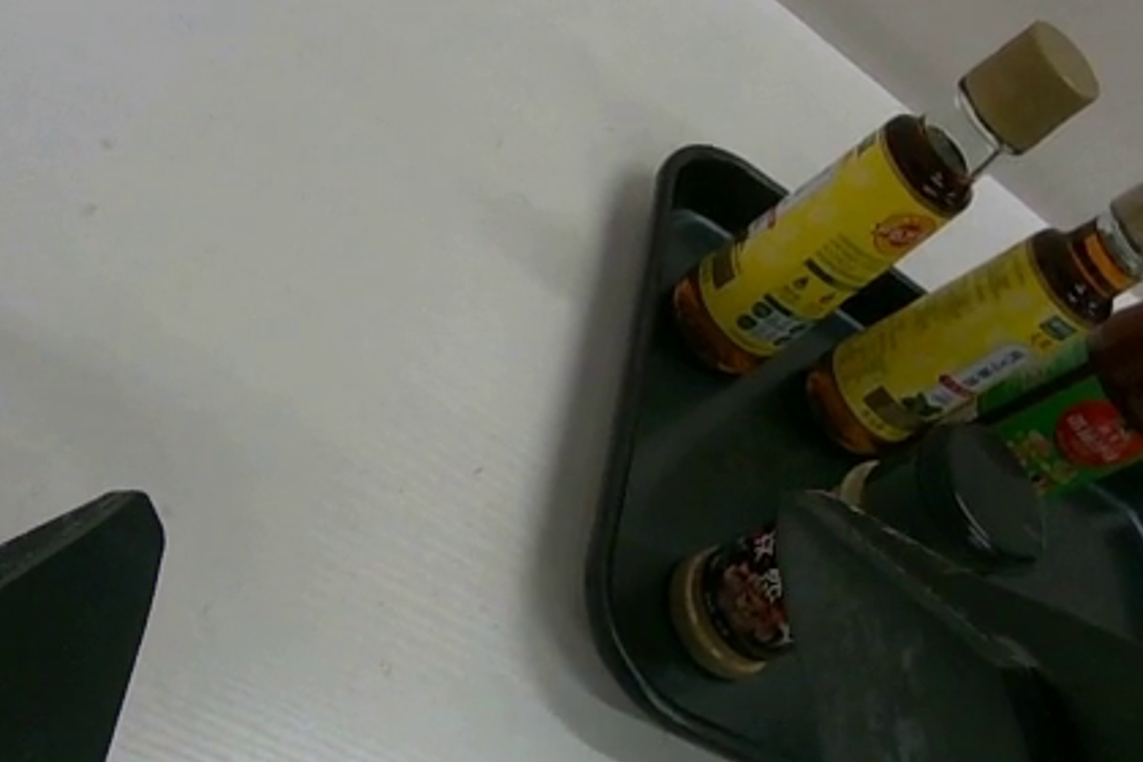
line length the yellow-labelled bottle at 839,232 to the tray at 708,453 (inches): 3.4
the yellow-labelled bottle at 839,232 aperture needed (inches): 1.4
est. length of the yellow-labelled bottle at 839,232 (inches): 6.0
